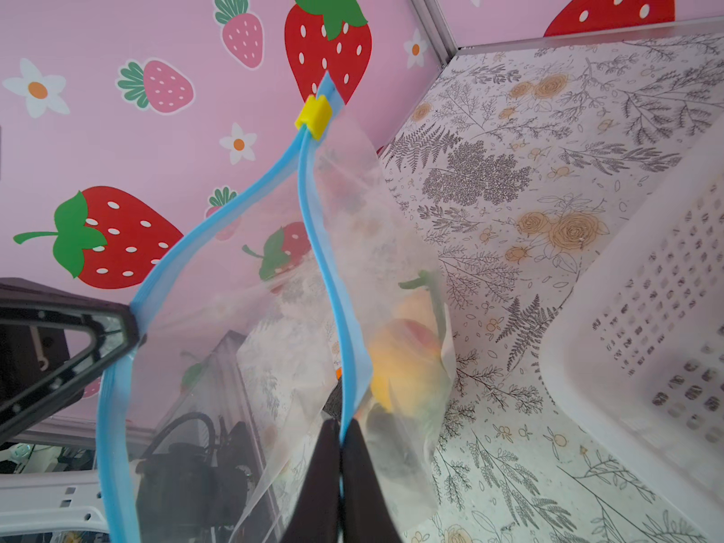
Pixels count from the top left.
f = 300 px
### Is the spot at pixel x=290, y=85 nearer than 70 cm to the camera or not?
Yep

### closer one? the spot at pixel x=464, y=210 / the spot at pixel x=521, y=322
The spot at pixel x=521, y=322

### the depth at the spot at pixel x=483, y=469 in cm?
29.0 cm

### Let me know the depth of the spot at pixel x=17, y=74. Use cm.
35.4 cm

### checking depth order, the spot at pixel x=694, y=269 or the spot at pixel x=505, y=169 nearer the camera?
The spot at pixel x=694, y=269

### Distance between the spot at pixel x=464, y=210 and the spot at pixel x=505, y=169 please
Use cm.
7.0 cm

